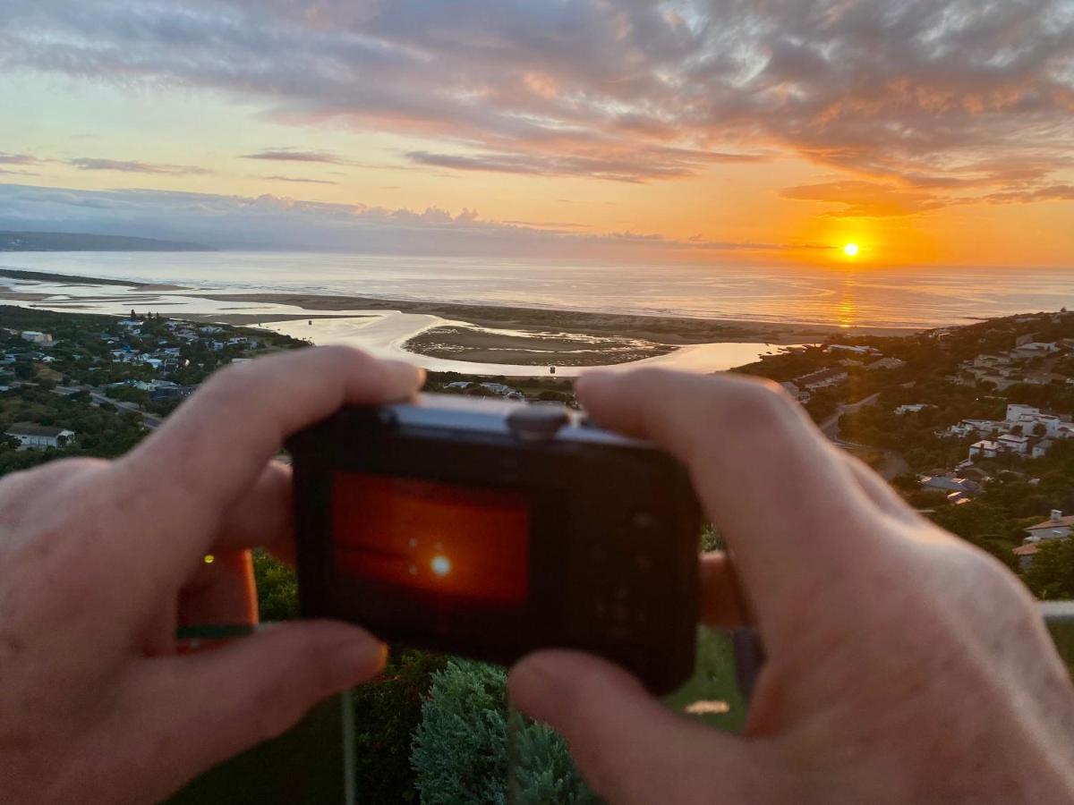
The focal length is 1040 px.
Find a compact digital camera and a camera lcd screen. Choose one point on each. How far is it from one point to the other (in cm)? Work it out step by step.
Compact digital camera: at (498, 533), depth ≈ 25.6 cm
Camera lcd screen: at (433, 537), depth ≈ 26.3 cm
Offset across the image ≈ 1.7 cm
Depth offset = 26.3 − 25.6 = 0.7 cm
Distance = √(offset across the image² + depth offset²) = √(1.7² + 0.7²) = 1.8 cm
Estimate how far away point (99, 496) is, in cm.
23.3
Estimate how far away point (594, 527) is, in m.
0.248
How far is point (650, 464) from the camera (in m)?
0.240
